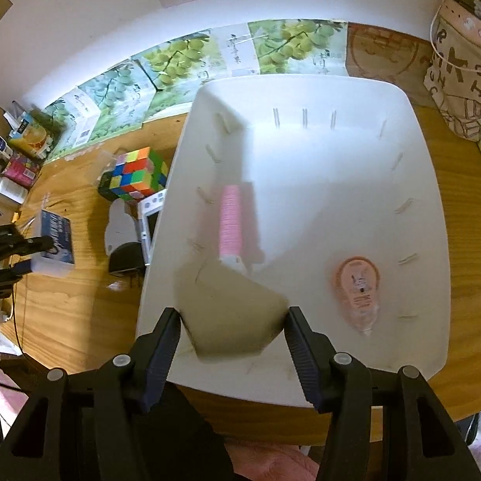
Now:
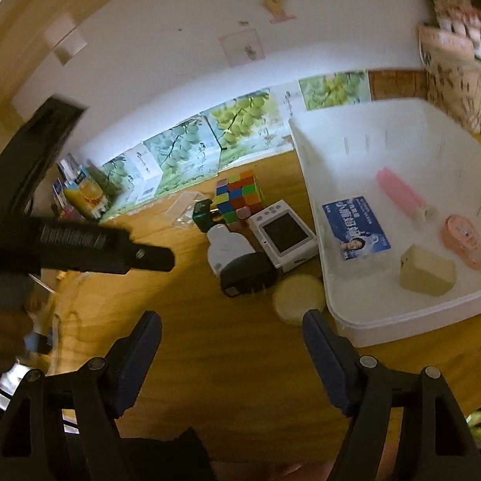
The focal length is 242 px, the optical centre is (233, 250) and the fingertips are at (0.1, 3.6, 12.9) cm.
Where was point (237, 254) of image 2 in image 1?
[124, 239]
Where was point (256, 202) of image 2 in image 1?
[145, 189]
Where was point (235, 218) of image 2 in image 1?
[131, 198]
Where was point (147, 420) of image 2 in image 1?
[57, 357]
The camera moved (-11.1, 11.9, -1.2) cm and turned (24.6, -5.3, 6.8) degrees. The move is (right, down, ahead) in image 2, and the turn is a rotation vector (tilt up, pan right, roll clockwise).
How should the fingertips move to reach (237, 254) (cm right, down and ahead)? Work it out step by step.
Match in image 1: (124, 239)
Lens distortion: small
Without the rotation = (124, 239) rotated by (-24.6, 5.3, -6.8) degrees = (148, 359)
Shift in y = 359 - 254 = 105 px
Pixels from centre = 359 - 250 = 109 px
Depth = (focal length * move down - pixels from centre * move ahead) / shift = (242 * 11.9 - 109 * (-1.2)) / 105 = (2879.8 - (-130.8)) / 105 = 3010.6 / 105 = 28.7 cm
Right of the camera = (x - centre x) * depth / focal length = (237 - 233) * 28.7 / 242 = 0.5 cm
Down from the camera = (y - centre y) * depth / focal length = (254 - 250) * 28.7 / 242 = 0.5 cm
Offset = (right, down, depth) - fingertips = (0.5, 0.5, 28.7) - (0.1, 3.6, 12.9) = (0.4, -3.1, 15.8) cm
Is that point where the fingertips would close? no
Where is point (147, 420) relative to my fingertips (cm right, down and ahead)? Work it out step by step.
Match in image 1: (57, 357)
Lens distortion: too large to triangulate
Depth by eye ~ 21.3 cm
Right of the camera ~ -9.8 cm
Down from the camera ~ 19.4 cm
Offset = (right, down, depth) - fingertips = (-9.8, 19.4, 21.3) - (0.1, 3.6, 12.9) = (-9.9, 15.8, 8.4) cm
Is that point where the fingertips would close? no
